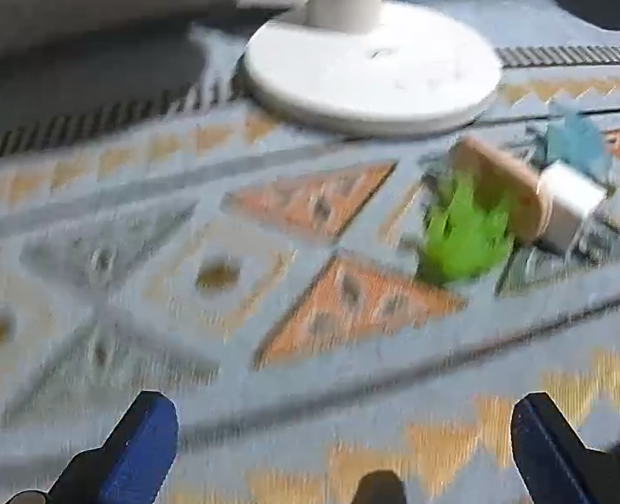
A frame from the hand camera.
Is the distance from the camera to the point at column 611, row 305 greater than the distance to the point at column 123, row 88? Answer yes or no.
no
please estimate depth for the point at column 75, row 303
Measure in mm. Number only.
201
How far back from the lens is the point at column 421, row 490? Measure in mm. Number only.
150
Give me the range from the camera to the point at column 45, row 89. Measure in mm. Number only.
312
